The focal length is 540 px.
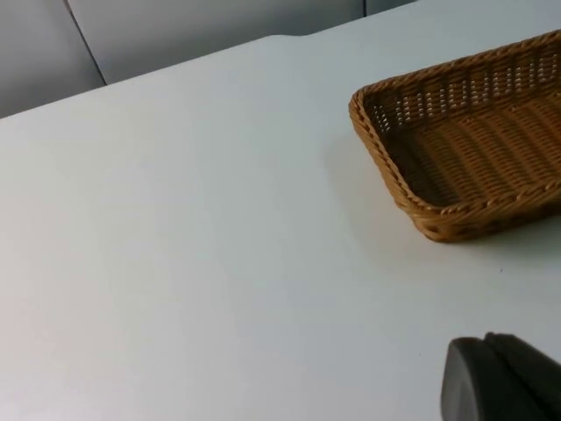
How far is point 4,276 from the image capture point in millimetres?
528

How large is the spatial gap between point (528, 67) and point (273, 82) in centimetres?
29.4

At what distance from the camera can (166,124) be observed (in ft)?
2.154

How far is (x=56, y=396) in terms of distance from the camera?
17.04 inches

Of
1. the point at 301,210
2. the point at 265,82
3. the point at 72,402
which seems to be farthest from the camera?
the point at 265,82

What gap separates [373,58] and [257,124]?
18.2 centimetres

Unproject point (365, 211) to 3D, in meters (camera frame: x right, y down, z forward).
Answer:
(0.079, -0.008, 0.514)

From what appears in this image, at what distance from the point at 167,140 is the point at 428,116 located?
29.6 cm

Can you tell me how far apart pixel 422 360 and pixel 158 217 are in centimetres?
29.5

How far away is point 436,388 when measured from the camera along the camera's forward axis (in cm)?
39.2

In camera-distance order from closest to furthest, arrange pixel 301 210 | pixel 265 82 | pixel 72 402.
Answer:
pixel 72 402 < pixel 301 210 < pixel 265 82

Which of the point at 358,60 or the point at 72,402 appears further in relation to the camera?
the point at 358,60

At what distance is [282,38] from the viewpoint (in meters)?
0.750

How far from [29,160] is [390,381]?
0.494 metres

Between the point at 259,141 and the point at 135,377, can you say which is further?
the point at 259,141

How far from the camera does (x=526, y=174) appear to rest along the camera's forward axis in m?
0.498

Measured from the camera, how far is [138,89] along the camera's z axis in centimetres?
71.9

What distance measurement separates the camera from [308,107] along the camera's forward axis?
2.091ft

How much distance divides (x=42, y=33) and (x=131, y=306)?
0.471 metres

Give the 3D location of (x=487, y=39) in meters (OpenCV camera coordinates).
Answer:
(0.255, -0.226, 0.678)

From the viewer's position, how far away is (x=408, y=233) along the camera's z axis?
0.489 meters

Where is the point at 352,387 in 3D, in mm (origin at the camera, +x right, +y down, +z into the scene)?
(51, 124, 402)

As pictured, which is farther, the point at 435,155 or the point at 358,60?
the point at 358,60
